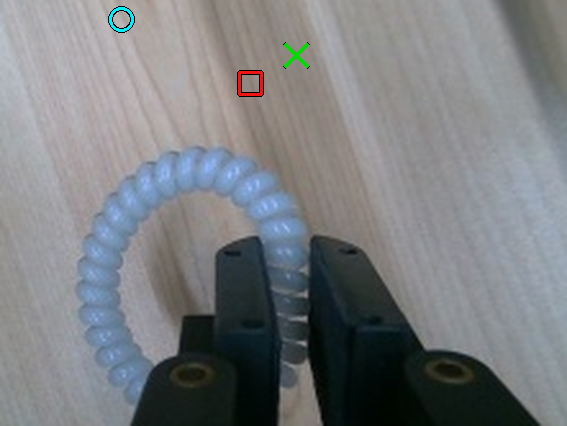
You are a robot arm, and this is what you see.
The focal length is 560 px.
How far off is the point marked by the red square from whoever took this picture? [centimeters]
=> 14.7
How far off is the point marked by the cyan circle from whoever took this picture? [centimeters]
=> 14.7
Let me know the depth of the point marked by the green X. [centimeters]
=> 14.8
